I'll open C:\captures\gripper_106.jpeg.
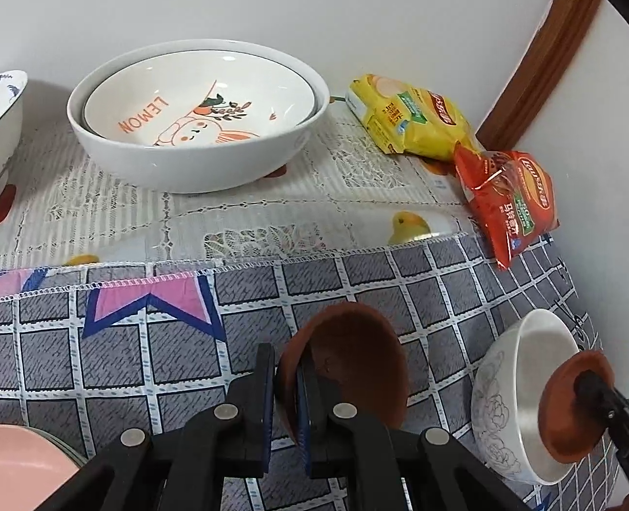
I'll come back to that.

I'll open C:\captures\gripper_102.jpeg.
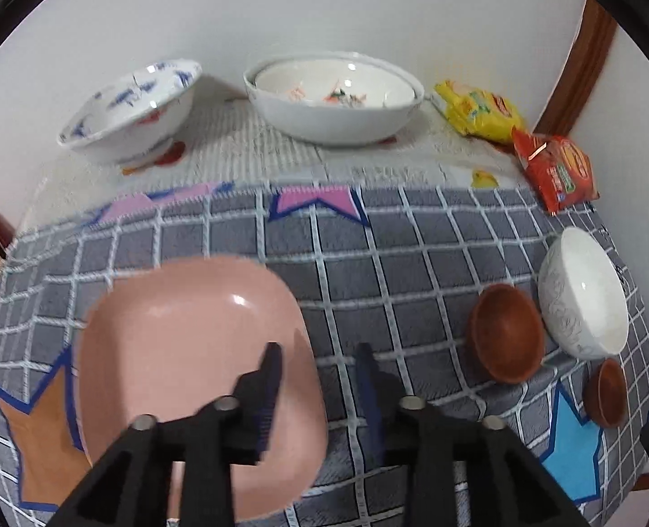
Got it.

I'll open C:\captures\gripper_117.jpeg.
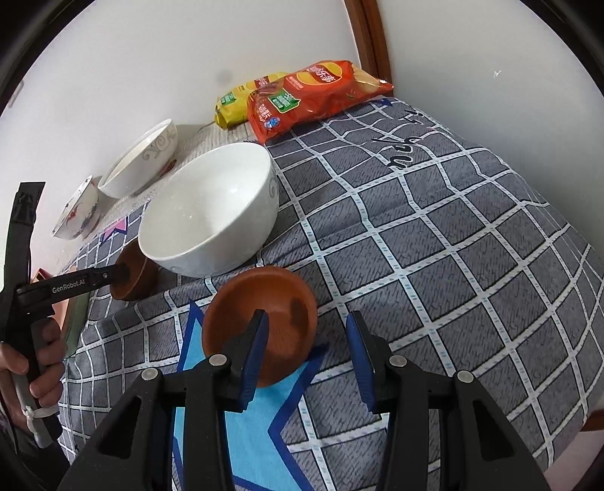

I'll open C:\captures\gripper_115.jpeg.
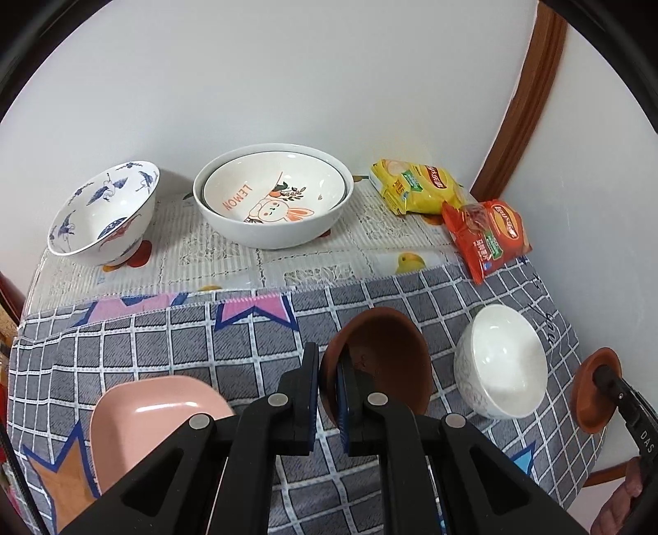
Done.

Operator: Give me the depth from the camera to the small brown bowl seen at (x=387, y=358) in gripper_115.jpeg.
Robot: The camera sees the small brown bowl seen at (x=387, y=358) in gripper_115.jpeg at a depth of 12.9 centimeters.
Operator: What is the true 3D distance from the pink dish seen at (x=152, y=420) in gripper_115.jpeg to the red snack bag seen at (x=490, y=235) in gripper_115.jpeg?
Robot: Taking depth into account, the pink dish seen at (x=152, y=420) in gripper_115.jpeg and the red snack bag seen at (x=490, y=235) in gripper_115.jpeg are 45.5 centimeters apart.
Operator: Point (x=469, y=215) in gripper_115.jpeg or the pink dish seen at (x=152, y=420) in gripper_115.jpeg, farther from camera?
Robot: Seen from the camera, of point (x=469, y=215) in gripper_115.jpeg and the pink dish seen at (x=152, y=420) in gripper_115.jpeg the further one is point (x=469, y=215) in gripper_115.jpeg.
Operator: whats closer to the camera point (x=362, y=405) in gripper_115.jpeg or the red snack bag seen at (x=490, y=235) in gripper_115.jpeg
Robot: Of point (x=362, y=405) in gripper_115.jpeg and the red snack bag seen at (x=490, y=235) in gripper_115.jpeg, the one in front from the camera's view is point (x=362, y=405) in gripper_115.jpeg.
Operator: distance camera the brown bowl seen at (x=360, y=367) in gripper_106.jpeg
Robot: The distance from the camera to the brown bowl seen at (x=360, y=367) in gripper_106.jpeg is 12.8 centimeters.
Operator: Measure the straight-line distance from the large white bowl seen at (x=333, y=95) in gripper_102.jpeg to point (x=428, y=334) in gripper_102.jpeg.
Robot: A string stretched from the large white bowl seen at (x=333, y=95) in gripper_102.jpeg to point (x=428, y=334) in gripper_102.jpeg would measure 31.1 centimeters.
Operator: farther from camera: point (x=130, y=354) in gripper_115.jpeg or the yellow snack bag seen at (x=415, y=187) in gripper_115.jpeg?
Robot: Of point (x=130, y=354) in gripper_115.jpeg and the yellow snack bag seen at (x=415, y=187) in gripper_115.jpeg, the camera is farther from the yellow snack bag seen at (x=415, y=187) in gripper_115.jpeg.
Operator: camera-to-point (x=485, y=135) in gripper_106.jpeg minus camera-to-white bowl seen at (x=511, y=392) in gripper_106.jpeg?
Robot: The distance from the camera to point (x=485, y=135) in gripper_106.jpeg minus the distance to the white bowl seen at (x=511, y=392) in gripper_106.jpeg comes out to 37.4 centimeters.
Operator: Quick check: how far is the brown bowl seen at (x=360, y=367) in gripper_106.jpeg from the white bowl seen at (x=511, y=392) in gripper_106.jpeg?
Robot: The distance separating the brown bowl seen at (x=360, y=367) in gripper_106.jpeg and the white bowl seen at (x=511, y=392) in gripper_106.jpeg is roughly 9.0 centimeters.
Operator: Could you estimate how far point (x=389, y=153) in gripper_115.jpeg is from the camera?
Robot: Looking through the camera, point (x=389, y=153) in gripper_115.jpeg is about 41.7 centimeters away.
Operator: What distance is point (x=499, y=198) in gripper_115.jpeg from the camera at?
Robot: Relative to the camera, point (x=499, y=198) in gripper_115.jpeg sits at a depth of 51.7 centimeters.
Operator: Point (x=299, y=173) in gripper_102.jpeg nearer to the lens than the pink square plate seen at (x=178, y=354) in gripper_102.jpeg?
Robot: no
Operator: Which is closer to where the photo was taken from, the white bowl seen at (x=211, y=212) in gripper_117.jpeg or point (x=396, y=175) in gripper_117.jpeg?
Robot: Weighing the white bowl seen at (x=211, y=212) in gripper_117.jpeg against point (x=396, y=175) in gripper_117.jpeg for camera distance, the nearer is point (x=396, y=175) in gripper_117.jpeg.
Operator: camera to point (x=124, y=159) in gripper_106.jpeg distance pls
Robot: The range from the camera to point (x=124, y=159) in gripper_106.jpeg is 13.3 centimeters.
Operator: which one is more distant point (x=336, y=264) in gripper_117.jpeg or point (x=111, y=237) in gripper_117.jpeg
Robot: Of the two, point (x=336, y=264) in gripper_117.jpeg and point (x=111, y=237) in gripper_117.jpeg, the farther is point (x=111, y=237) in gripper_117.jpeg.
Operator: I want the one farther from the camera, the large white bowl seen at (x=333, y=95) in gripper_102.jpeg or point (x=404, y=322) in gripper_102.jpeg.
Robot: Measured from the camera, the farther of the large white bowl seen at (x=333, y=95) in gripper_102.jpeg and point (x=404, y=322) in gripper_102.jpeg is the large white bowl seen at (x=333, y=95) in gripper_102.jpeg.
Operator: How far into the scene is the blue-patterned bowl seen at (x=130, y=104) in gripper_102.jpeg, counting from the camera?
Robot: The z-distance from the camera to the blue-patterned bowl seen at (x=130, y=104) in gripper_102.jpeg is 25.9 centimeters.
